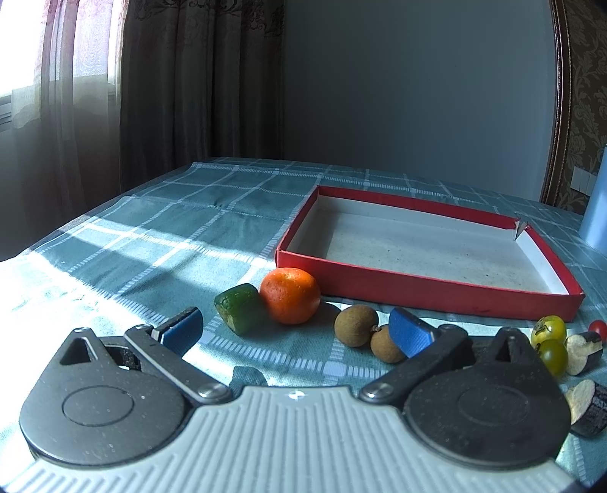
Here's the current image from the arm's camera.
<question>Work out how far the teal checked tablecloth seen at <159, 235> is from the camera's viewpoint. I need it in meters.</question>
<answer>0.307 meters.</answer>
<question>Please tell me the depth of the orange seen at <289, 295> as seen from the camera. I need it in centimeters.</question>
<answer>18.7 centimeters.</answer>
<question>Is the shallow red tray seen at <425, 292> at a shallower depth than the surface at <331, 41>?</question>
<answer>Yep.</answer>
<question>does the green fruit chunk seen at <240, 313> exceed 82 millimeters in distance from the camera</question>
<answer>Yep.</answer>
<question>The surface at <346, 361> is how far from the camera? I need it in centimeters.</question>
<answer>16.7 centimeters.</answer>
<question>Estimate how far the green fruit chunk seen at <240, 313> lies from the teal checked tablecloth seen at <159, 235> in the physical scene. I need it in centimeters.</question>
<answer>18.7 centimeters.</answer>
